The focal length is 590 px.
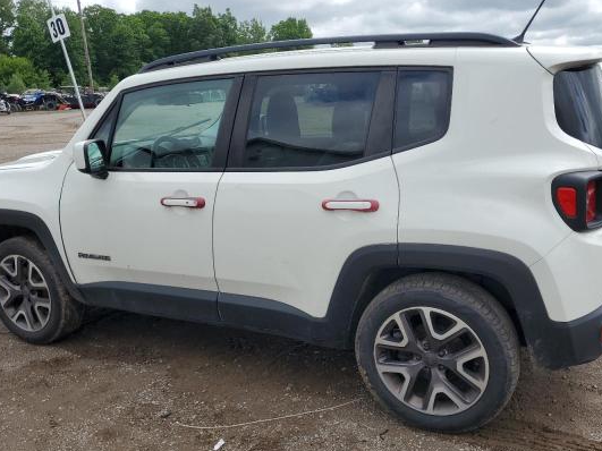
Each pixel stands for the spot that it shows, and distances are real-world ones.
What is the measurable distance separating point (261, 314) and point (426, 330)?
0.88 metres

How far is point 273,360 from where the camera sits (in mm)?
3672

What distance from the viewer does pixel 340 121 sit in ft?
9.55

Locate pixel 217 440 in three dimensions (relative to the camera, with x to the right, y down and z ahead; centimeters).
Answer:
(-41, 105, 289)

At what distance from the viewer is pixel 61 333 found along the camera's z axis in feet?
13.0

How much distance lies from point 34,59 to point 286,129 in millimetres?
87353

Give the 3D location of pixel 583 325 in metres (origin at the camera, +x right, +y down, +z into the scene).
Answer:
(1.19, 0.42, 2.50)

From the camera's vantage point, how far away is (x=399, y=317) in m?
2.78

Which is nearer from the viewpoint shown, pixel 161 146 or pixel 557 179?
pixel 557 179

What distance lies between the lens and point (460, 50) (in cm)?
267

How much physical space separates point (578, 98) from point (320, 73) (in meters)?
1.20

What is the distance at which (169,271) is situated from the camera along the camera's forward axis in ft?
11.0

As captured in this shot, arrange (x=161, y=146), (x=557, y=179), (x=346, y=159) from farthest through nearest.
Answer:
(x=161, y=146) → (x=346, y=159) → (x=557, y=179)

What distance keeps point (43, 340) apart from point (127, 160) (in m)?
1.44

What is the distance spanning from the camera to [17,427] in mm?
3069

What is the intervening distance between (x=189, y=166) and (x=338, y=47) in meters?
1.03

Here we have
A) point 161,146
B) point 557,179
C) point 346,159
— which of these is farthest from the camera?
point 161,146

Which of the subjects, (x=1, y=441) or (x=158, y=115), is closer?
(x=1, y=441)

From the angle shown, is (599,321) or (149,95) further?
(149,95)

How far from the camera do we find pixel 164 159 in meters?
3.40

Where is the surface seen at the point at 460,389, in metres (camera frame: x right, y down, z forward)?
(0.76, 0.78, 2.82)

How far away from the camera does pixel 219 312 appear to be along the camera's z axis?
3.27m

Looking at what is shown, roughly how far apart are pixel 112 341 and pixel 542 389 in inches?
108
